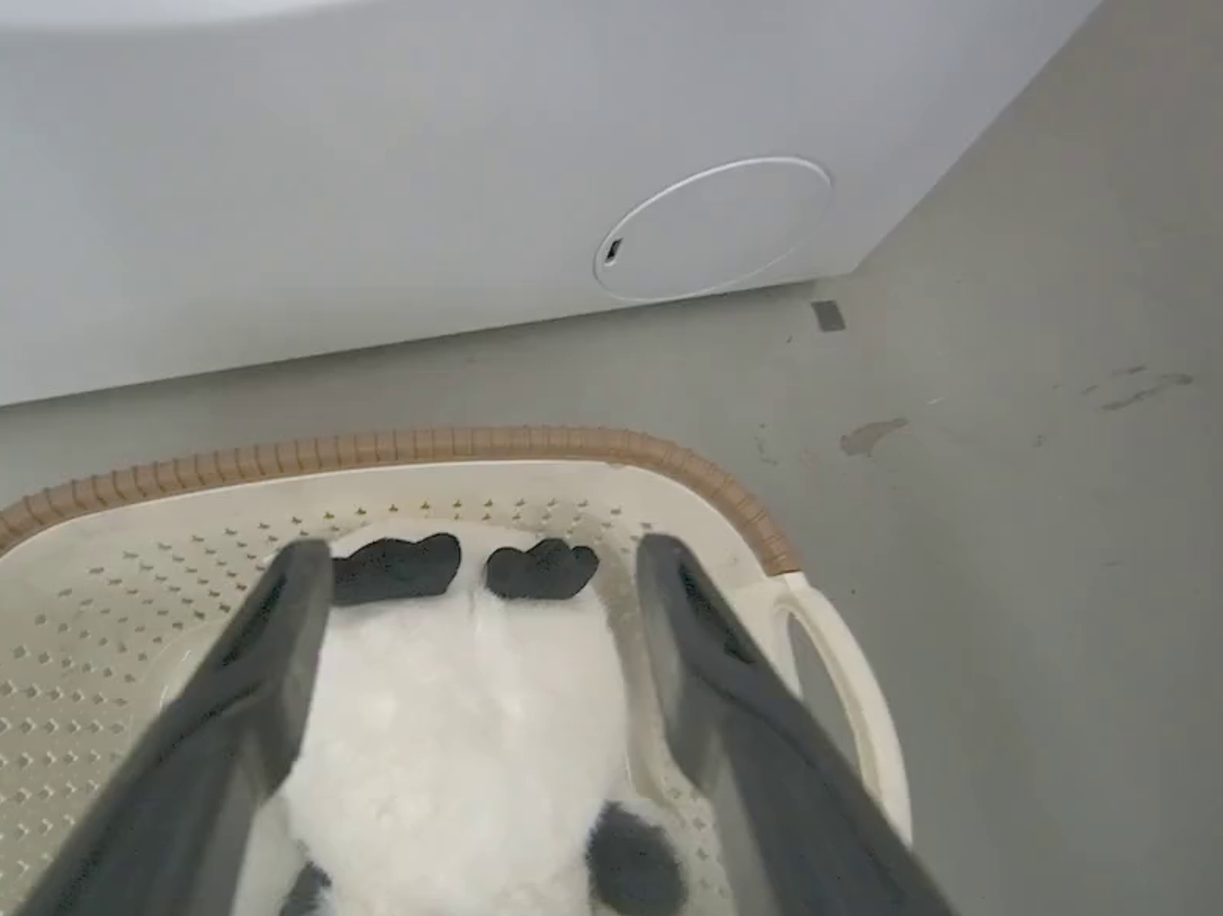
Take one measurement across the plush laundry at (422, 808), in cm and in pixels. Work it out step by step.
Physical size: about 12.8 cm
Edge pixels: (294, 844), (628, 753)
Size in pixels = sqrt((628 - 294)^2 + (844 - 753)^2) = 346 px
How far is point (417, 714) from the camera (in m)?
0.26
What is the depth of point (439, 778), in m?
0.26
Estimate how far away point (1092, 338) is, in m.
0.47
